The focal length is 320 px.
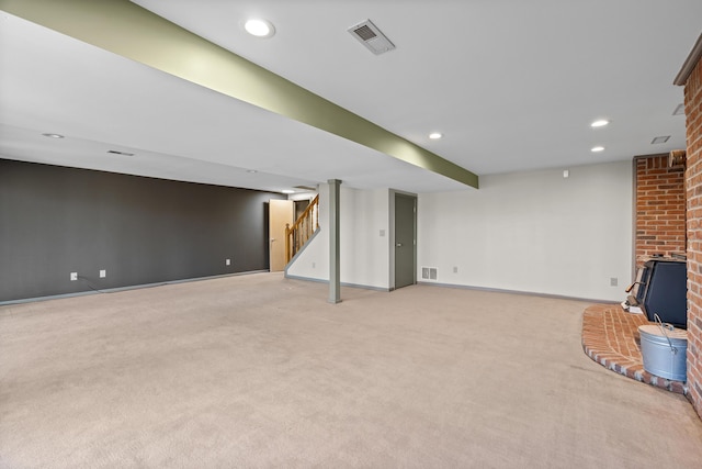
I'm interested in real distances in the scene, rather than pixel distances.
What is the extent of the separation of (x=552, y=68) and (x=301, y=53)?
169 centimetres

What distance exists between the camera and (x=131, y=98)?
6.85ft

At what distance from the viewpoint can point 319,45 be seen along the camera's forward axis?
1.92 m

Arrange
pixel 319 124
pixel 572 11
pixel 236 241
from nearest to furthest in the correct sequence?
pixel 572 11 → pixel 319 124 → pixel 236 241

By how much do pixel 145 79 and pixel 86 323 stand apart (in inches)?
142

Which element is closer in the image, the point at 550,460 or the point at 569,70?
the point at 550,460

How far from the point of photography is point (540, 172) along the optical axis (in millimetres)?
5551

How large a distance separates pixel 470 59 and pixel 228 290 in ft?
18.3

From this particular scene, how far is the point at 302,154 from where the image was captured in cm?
356

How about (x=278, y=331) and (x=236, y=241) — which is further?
(x=236, y=241)

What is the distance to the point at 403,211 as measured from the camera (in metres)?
6.59

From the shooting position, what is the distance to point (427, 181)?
211 inches

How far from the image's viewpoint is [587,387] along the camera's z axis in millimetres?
2381

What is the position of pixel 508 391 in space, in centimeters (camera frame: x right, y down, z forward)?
(113, 113, 232)

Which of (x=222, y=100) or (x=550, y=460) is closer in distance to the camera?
(x=550, y=460)

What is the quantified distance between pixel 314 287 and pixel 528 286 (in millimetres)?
3981

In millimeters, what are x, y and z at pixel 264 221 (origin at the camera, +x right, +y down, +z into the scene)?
(-2323, -355, 8680)

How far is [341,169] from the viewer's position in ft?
14.5

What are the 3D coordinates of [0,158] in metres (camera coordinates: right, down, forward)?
(-5.31, -1.15, 4.87)

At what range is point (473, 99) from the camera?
105 inches

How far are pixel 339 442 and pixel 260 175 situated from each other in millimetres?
5277

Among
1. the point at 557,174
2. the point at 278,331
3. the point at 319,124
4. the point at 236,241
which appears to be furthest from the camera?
the point at 236,241

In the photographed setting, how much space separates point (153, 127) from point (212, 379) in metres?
2.10
